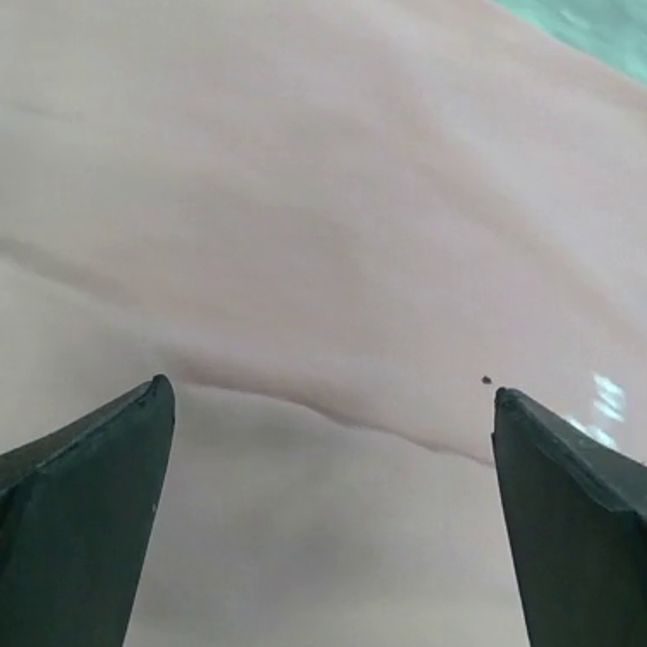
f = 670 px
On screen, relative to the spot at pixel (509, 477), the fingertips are higher.
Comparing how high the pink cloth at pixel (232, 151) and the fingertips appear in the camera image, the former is higher.
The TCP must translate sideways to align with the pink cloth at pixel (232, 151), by 4.5 centimeters left.
